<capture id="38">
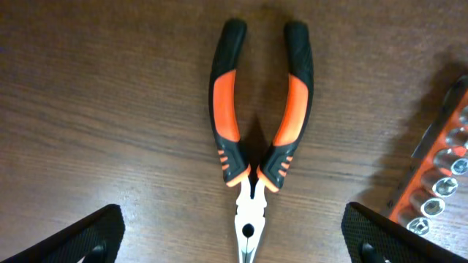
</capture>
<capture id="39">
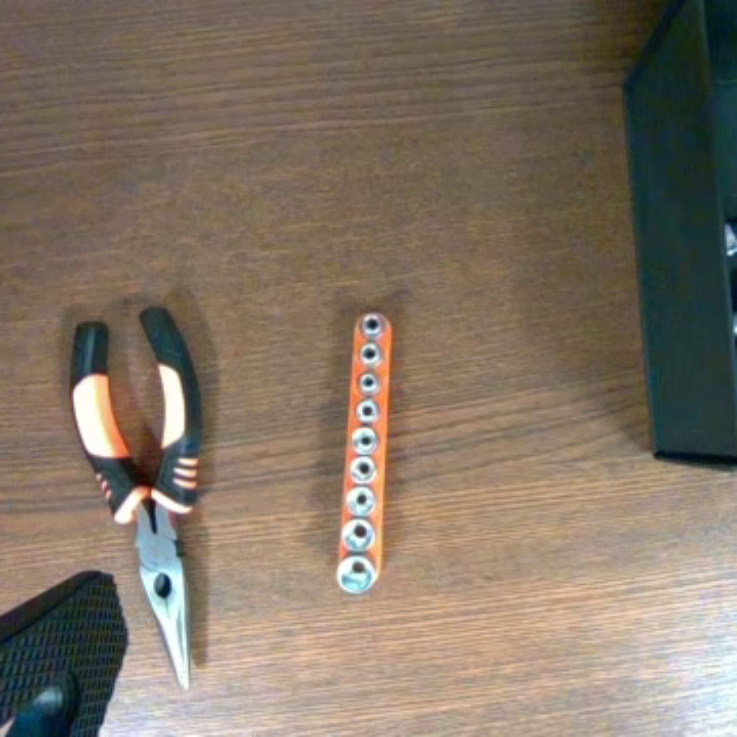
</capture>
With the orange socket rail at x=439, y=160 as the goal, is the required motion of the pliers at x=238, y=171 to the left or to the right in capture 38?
Right

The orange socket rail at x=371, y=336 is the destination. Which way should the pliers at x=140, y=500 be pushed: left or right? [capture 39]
Right

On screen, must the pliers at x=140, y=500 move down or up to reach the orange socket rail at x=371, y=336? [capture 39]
Up

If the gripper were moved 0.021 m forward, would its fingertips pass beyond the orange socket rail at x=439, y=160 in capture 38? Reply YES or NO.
NO

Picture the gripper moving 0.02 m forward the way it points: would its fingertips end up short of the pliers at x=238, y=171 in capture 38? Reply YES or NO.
YES

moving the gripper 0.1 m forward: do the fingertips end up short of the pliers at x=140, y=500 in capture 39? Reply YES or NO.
YES

